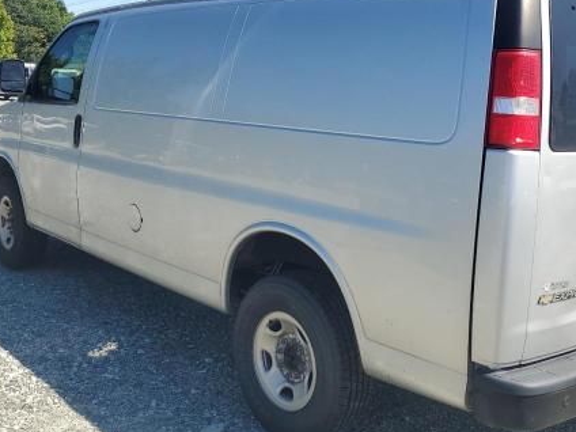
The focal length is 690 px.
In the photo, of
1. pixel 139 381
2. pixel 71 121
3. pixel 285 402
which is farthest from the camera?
pixel 71 121

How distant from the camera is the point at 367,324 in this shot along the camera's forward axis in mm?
2968

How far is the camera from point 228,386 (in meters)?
4.12

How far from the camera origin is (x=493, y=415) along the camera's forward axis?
99.1 inches

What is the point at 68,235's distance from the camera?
17.0 feet

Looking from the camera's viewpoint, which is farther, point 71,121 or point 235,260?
point 71,121

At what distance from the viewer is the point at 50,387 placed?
4071 mm

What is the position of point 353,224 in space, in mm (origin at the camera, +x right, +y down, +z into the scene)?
(283, 37, 2934)

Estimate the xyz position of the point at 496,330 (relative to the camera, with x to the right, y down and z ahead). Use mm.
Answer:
(763, 420, 2485)

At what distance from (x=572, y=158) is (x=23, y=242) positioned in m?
4.85

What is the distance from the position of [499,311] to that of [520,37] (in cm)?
101

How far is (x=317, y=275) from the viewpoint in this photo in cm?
333

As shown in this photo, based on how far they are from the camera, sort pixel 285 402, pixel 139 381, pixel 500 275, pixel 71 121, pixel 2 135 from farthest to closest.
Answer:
pixel 2 135 → pixel 71 121 → pixel 139 381 → pixel 285 402 → pixel 500 275

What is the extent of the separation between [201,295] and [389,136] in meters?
1.67

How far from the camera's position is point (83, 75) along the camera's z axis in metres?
4.97

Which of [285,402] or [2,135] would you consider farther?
[2,135]

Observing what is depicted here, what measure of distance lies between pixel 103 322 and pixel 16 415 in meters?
1.36

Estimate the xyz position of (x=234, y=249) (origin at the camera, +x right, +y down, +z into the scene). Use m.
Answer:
(-0.28, 0.17, 3.61)

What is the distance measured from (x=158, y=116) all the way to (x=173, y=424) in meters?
1.75

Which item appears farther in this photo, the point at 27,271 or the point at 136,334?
the point at 27,271

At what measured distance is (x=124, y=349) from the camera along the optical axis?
15.2 ft

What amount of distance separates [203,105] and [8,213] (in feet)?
10.5

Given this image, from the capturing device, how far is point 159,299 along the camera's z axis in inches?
221
